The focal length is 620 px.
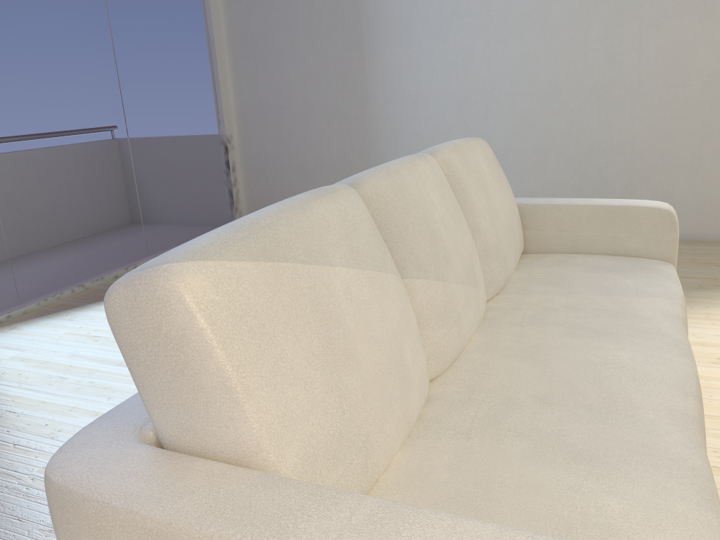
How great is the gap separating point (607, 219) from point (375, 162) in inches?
97.5

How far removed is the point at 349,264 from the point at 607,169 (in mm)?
3328

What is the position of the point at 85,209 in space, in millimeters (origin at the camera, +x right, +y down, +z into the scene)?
(-1647, -365, 3739)

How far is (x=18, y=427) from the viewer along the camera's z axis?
2155 millimetres

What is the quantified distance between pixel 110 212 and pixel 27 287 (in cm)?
73

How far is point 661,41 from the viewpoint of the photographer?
12.1 feet

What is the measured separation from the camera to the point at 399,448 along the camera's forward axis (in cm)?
118

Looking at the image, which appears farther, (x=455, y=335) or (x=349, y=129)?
(x=349, y=129)

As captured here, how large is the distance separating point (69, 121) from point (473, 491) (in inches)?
134

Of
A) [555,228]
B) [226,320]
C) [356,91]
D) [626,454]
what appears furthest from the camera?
[356,91]

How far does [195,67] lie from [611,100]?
9.49ft

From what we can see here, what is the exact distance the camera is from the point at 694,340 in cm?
248

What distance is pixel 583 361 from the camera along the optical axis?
4.87ft

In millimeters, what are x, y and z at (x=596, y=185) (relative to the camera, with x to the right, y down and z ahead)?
(1536, -550, 4047)

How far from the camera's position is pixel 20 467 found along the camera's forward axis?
1.91 metres

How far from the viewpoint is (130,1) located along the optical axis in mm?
3973

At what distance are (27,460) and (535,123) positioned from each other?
135 inches

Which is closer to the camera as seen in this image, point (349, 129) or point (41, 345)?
point (41, 345)

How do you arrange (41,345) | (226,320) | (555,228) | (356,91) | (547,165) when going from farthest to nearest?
(356,91) > (547,165) > (41,345) > (555,228) > (226,320)

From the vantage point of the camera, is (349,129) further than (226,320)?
Yes

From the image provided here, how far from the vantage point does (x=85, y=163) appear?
372cm

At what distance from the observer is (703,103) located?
12.1 ft

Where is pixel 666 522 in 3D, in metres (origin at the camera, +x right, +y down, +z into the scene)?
(0.47, 0.38, 0.95)
